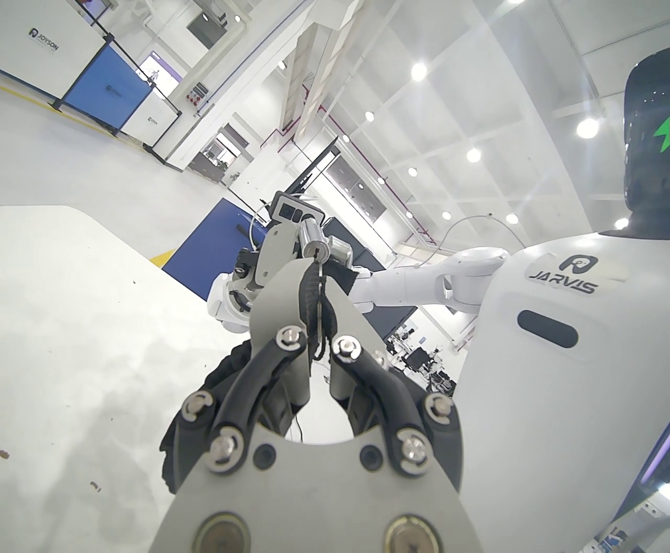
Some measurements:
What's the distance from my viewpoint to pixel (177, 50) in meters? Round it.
approx. 4.5 m

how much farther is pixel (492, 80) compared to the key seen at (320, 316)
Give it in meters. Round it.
approx. 2.8 m

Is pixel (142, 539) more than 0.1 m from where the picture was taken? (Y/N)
Y

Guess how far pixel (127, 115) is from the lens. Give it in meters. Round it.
approx. 3.8 m

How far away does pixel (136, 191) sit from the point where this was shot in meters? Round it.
approx. 2.9 m

